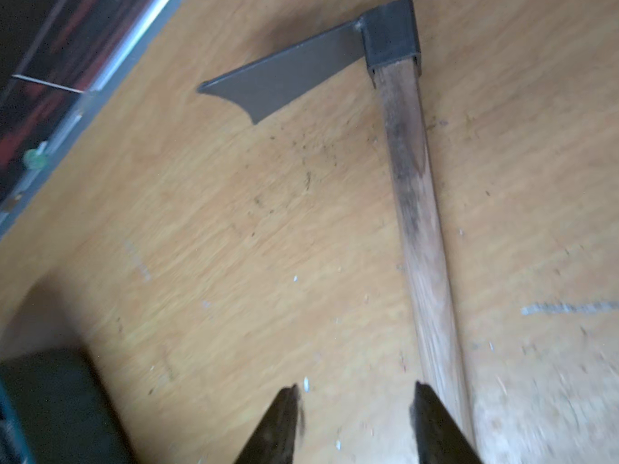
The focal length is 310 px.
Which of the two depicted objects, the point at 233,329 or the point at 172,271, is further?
the point at 172,271

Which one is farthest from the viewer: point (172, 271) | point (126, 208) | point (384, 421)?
point (126, 208)

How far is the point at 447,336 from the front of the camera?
0.163 m

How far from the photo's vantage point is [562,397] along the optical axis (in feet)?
0.503

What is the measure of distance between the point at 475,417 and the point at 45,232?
468 mm

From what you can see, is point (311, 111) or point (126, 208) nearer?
point (311, 111)

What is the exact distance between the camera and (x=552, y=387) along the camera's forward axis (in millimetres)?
156

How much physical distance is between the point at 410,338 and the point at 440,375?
0.101 feet

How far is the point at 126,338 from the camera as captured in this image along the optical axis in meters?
0.331

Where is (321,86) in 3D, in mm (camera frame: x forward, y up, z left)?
(217, 97, -10)

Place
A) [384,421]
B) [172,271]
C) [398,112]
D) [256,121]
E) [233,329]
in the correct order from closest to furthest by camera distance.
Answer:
1. [398,112]
2. [384,421]
3. [256,121]
4. [233,329]
5. [172,271]

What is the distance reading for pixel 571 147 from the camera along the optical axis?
14.8 centimetres

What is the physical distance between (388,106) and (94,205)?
322 mm

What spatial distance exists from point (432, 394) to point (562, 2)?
199 millimetres

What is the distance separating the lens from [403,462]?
0.228ft

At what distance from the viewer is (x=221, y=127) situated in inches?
10.34

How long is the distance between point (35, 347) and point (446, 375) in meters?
0.475

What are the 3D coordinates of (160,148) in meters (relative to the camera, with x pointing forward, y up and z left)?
(0.298, 0.072, 0.133)

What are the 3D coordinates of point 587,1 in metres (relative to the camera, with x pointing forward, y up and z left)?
(0.142, 0.113, -0.146)

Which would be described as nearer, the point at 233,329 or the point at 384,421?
the point at 384,421

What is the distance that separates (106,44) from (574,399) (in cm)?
47.2

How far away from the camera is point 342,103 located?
0.687 ft

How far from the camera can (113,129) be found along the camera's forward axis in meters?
0.328
